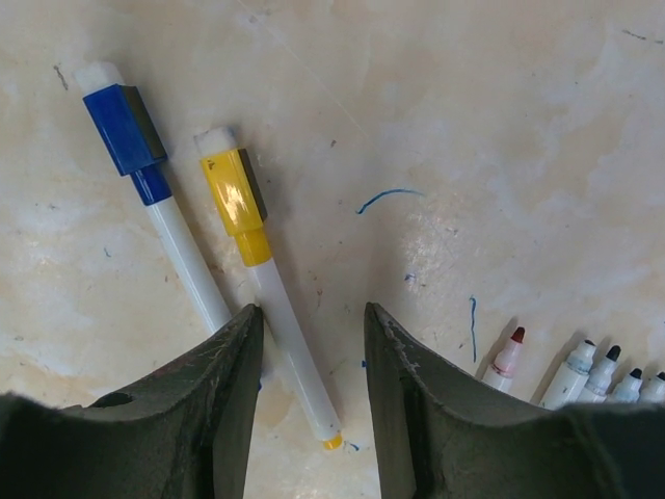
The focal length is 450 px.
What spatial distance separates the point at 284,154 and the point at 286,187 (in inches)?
0.40

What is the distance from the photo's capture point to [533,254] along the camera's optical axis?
0.479 feet

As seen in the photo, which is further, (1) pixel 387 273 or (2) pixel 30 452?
(1) pixel 387 273

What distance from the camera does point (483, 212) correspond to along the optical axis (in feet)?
0.468

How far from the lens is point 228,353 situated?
0.322ft

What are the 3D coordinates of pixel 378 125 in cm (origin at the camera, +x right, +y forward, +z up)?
(1.4, 13.6, 3.7)

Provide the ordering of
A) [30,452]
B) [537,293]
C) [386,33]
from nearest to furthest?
[30,452] < [386,33] < [537,293]

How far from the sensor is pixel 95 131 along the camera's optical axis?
0.136 m

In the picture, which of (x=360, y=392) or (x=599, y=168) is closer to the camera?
(x=599, y=168)

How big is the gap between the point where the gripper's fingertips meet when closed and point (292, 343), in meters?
0.013

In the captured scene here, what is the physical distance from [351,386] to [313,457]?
0.034 metres

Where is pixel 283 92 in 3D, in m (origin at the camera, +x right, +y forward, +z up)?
(-0.015, 0.133, 0.047)

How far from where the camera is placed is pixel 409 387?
8.1cm

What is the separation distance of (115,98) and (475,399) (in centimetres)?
11.6

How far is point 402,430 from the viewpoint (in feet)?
0.242

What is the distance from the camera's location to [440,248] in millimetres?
146

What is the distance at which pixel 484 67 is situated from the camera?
0.131m

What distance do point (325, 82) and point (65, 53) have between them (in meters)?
0.077

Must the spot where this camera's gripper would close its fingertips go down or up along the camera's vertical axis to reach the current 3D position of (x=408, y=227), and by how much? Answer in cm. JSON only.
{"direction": "up", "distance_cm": 2.9}

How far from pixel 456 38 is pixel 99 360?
0.516ft

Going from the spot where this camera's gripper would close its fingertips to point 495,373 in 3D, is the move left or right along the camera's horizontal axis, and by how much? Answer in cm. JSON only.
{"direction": "right", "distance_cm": 6.2}

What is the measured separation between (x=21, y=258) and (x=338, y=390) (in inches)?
4.59

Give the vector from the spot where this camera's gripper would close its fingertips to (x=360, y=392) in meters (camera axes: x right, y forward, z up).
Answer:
(0.016, 0.011, -0.029)

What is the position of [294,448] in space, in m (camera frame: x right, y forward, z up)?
(-0.014, 0.166, -0.074)

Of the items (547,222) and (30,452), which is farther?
(547,222)

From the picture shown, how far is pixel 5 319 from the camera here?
0.501 feet

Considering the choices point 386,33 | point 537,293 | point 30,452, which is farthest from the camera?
point 537,293
